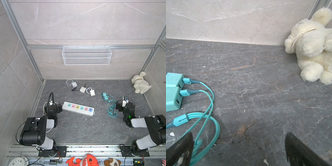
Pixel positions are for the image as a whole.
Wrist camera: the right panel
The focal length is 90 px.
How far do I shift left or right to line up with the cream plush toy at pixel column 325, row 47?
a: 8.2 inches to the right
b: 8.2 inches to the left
a
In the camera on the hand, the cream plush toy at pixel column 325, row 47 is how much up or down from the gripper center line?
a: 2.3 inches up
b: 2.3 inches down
a
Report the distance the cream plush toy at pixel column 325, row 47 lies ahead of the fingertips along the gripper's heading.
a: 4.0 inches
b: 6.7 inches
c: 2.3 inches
b
